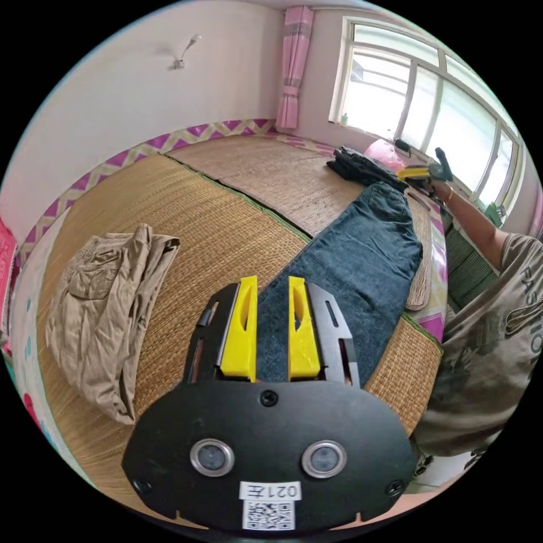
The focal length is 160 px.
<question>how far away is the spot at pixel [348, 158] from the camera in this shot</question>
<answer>29.6 inches</answer>
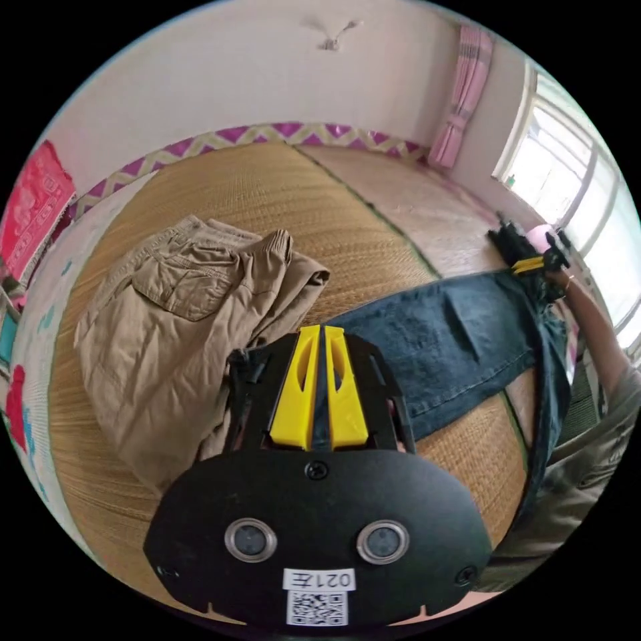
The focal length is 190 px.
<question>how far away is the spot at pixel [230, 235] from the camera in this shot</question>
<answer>13.4 inches</answer>
